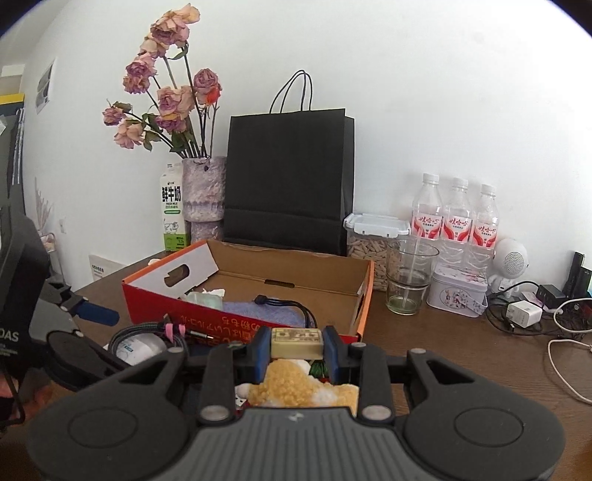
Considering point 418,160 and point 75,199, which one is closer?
point 418,160

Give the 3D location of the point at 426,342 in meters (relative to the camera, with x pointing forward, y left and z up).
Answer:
(0.353, -0.186, -0.108)

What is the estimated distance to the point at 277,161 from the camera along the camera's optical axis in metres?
0.499

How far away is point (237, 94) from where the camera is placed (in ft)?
1.923

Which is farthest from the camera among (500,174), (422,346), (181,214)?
(181,214)

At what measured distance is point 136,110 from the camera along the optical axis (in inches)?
28.43

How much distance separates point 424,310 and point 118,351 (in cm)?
45.7

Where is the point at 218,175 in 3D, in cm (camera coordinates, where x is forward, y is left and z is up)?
(56.8, 17.2, 20.4)

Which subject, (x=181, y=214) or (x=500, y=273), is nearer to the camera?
(x=500, y=273)

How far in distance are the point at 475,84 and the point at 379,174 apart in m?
0.310

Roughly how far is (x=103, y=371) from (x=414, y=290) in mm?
413

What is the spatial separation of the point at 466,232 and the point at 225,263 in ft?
1.577

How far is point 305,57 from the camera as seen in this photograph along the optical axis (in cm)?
49.7

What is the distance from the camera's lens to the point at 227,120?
24.35 inches

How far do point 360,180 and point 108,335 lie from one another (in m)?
0.553

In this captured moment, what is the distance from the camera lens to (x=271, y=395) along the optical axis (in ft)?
0.665

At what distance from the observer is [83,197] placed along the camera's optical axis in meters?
1.002

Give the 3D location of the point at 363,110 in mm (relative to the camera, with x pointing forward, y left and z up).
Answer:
(501, -141, 330)

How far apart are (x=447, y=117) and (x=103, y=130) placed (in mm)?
1191

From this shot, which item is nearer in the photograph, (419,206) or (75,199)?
(419,206)

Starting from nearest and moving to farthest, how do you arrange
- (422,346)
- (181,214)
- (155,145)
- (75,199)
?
(422,346) < (181,214) < (155,145) < (75,199)

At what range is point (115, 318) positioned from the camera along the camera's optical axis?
0.820 ft

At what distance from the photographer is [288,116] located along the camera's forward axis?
46.6 centimetres
